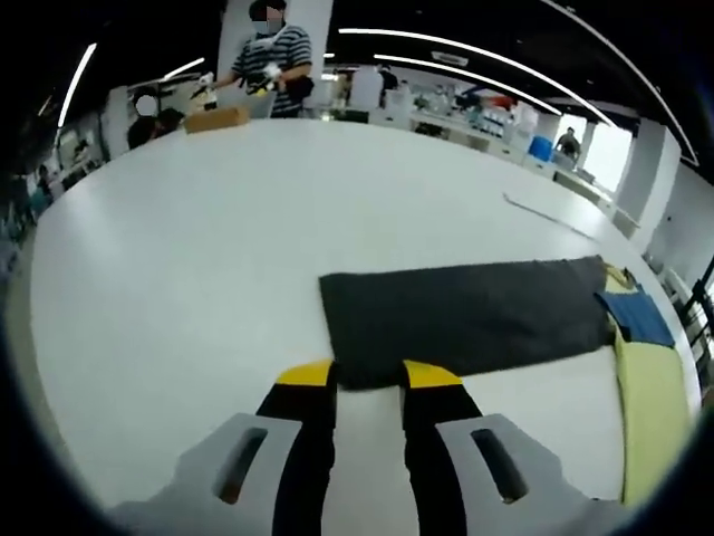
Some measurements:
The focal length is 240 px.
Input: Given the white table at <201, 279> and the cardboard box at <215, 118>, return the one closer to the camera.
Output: white table
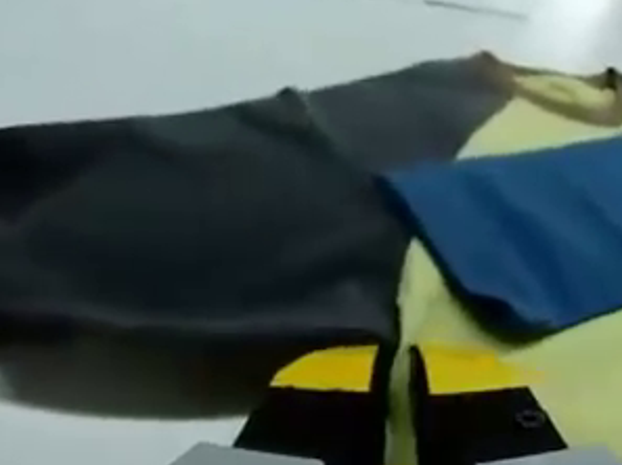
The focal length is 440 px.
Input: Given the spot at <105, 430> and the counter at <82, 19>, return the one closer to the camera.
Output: spot at <105, 430>
